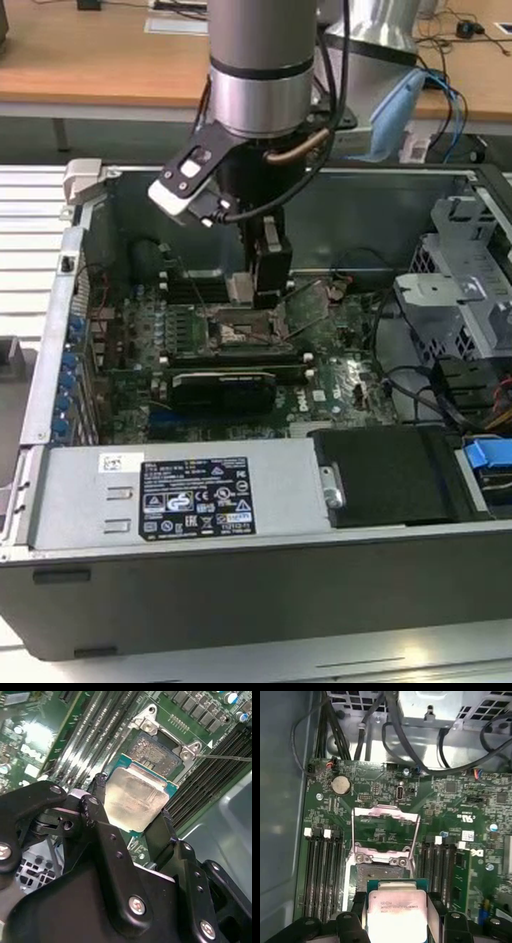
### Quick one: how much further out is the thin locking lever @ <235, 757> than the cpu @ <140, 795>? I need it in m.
0.064 meters

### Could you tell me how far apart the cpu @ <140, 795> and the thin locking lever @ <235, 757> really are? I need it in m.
0.123 meters

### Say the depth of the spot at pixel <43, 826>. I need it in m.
0.096 meters

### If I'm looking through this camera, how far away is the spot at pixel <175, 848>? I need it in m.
0.119 meters

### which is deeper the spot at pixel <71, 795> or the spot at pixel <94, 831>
the spot at pixel <71, 795>

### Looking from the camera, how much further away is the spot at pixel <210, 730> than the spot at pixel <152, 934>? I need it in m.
0.126 meters

